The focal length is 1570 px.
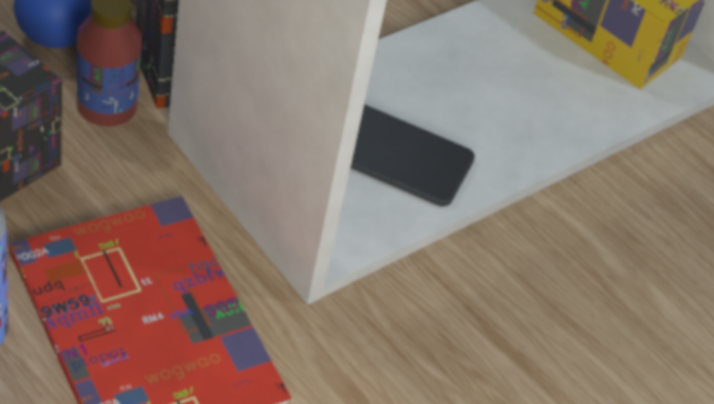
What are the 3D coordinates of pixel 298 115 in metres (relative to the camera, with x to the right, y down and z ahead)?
(-0.041, -0.060, 1.092)

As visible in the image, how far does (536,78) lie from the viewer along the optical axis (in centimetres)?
137.5

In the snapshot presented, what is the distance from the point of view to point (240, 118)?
116.8 centimetres

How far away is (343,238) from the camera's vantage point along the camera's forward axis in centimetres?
122.4

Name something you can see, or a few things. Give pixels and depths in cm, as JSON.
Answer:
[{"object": "bottle", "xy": [108, 61], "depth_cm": 122.6}, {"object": "phone", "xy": [410, 158], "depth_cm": 127.9}]

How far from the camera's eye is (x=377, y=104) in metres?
1.325

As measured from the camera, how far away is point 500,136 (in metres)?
1.322

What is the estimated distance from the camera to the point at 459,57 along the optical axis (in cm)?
137.8

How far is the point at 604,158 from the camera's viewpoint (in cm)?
134.2

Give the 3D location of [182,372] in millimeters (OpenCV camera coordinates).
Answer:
(-124, 121, 1124)

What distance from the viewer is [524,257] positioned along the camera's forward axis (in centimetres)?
125.6
